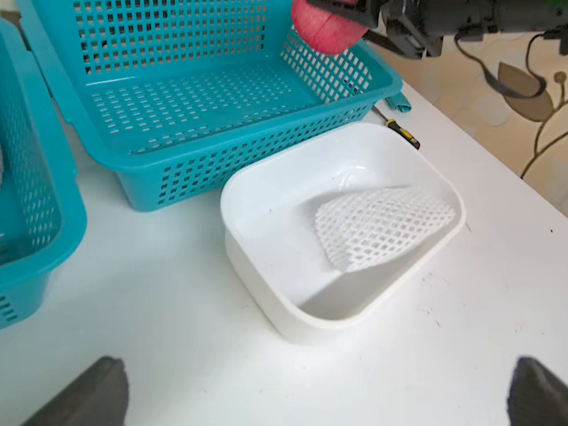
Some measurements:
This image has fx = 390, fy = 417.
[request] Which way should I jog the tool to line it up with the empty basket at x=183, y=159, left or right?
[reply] left
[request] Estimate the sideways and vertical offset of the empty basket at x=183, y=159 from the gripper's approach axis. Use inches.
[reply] left 4.1 in; down 2.0 in
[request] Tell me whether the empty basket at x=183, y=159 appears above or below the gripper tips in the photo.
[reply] above
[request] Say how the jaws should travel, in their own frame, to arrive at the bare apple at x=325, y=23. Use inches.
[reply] right 0.2 in; up 1.2 in; forward 11.2 in
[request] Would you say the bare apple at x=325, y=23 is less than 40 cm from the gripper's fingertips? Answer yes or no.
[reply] yes
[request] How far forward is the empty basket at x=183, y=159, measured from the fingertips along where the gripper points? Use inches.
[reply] 8.0 in
